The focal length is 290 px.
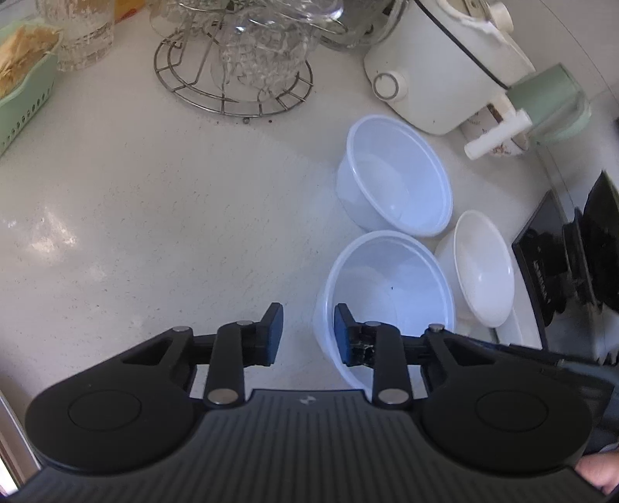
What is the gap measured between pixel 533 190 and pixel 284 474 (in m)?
0.746

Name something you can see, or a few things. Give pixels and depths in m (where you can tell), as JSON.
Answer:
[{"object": "white cooker", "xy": [440, 65], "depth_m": 0.251}, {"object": "white bowl", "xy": [483, 267], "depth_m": 0.296}, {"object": "green basket", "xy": [23, 77]}, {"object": "black stove", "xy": [572, 255]}]

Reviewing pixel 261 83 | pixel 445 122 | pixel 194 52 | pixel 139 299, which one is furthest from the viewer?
pixel 445 122

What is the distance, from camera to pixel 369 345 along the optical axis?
0.108 metres

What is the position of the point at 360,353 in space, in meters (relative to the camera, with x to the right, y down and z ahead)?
(0.020, 0.043, 0.108)

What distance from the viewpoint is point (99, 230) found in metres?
0.163

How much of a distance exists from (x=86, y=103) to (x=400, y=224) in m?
0.286

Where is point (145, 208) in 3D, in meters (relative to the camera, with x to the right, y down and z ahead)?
(-0.115, -0.025, 0.182)

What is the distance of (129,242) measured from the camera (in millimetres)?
171

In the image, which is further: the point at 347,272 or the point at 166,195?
the point at 347,272

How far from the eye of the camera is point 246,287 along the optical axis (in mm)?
198

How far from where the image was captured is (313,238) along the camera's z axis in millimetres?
233

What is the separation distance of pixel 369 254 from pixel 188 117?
18.6cm

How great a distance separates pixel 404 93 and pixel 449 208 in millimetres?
154

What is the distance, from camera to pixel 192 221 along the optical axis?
0.195 meters

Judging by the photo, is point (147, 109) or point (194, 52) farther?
point (194, 52)

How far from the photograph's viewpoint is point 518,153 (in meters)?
0.373

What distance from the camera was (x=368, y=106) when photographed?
32.0cm
